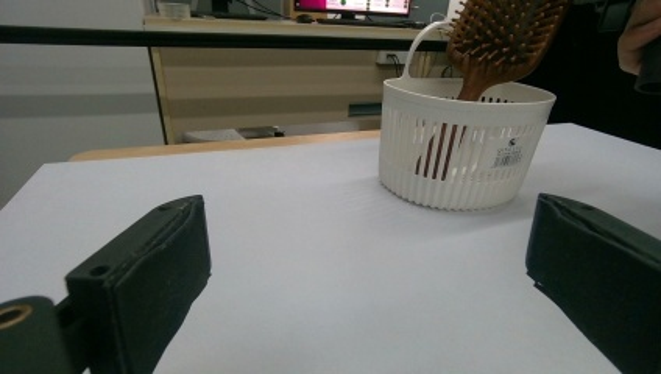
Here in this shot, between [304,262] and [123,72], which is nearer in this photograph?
[304,262]

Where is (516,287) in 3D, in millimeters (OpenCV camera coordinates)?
(123, 66, 222)

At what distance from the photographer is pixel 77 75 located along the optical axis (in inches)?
44.50

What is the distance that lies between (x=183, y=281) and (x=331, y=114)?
1550 mm

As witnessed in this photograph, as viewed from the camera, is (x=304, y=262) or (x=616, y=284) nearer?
(x=616, y=284)

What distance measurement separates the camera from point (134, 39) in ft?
2.96

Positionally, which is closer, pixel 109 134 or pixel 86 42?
pixel 86 42

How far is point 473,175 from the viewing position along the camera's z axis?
11.37 inches

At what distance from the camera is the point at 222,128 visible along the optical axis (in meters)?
1.43

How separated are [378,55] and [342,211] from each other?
4.548 feet

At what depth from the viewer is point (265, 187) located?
33.6 centimetres

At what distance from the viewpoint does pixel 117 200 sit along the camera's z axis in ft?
0.98

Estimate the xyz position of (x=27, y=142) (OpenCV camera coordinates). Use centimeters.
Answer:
(-104.1, -15.3, 115.1)

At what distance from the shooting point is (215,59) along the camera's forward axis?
1291mm

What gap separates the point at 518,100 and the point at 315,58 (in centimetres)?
120.1

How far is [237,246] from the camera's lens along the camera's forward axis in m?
0.25

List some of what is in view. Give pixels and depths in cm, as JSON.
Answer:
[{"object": "basket", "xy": [485, 165], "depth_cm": 28.5}, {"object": "brush handle", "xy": [454, 131], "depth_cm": 27.4}]

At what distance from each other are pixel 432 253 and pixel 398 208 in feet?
0.22
